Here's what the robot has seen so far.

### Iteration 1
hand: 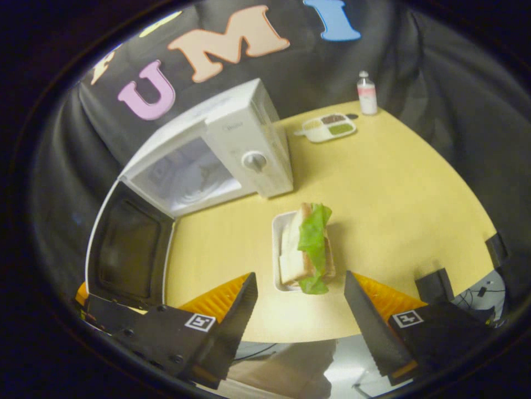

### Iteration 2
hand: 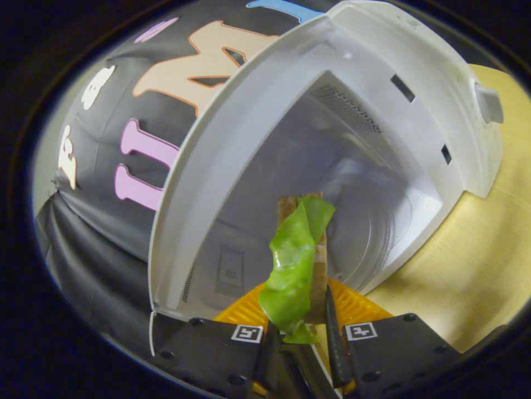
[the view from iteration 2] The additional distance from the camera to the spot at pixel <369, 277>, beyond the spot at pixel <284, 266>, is 6.5 cm.
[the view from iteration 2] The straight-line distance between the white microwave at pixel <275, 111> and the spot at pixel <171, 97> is 46.4 cm.
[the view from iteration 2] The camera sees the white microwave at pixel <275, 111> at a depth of 6.7 cm.
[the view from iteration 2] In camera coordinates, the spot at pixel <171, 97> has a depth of 34.1 cm.
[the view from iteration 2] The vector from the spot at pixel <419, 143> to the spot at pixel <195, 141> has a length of 14.2 cm.
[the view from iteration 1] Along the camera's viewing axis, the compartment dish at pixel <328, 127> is 47.9 cm out.
